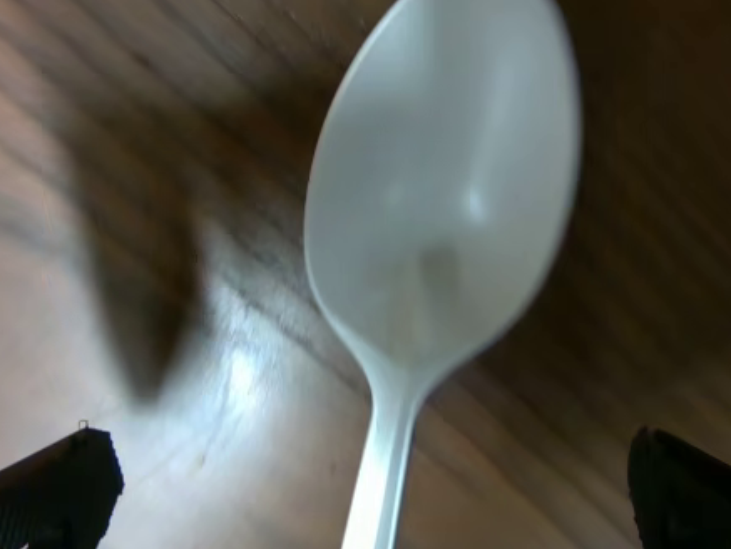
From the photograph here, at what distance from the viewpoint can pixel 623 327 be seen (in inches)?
4.01

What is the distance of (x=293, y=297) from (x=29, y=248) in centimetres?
4.7

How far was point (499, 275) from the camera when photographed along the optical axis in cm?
9.5

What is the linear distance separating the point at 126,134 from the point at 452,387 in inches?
2.92

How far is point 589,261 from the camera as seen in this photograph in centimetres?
9.6

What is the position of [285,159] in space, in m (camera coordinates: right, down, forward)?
(-0.013, -0.019, 0.089)

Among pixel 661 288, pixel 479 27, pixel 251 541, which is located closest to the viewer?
pixel 479 27

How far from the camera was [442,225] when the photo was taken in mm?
89

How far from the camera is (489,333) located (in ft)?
0.332

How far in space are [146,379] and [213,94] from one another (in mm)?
56

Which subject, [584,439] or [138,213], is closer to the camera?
[138,213]

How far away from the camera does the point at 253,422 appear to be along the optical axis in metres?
0.111

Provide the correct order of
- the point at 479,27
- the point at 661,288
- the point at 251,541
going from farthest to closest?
the point at 251,541, the point at 661,288, the point at 479,27

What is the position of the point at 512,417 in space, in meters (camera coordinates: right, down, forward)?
(0.030, 0.029, 0.110)

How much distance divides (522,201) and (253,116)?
4.5 centimetres

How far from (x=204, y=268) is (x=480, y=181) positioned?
50mm

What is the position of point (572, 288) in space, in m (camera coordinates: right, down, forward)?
(0.038, 0.003, 0.099)

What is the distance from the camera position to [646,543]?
90 millimetres

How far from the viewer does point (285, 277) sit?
0.320 ft

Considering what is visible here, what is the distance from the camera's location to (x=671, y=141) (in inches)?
3.45

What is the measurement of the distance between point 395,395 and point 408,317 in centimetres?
1.6

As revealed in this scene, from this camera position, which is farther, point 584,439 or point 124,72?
point 584,439
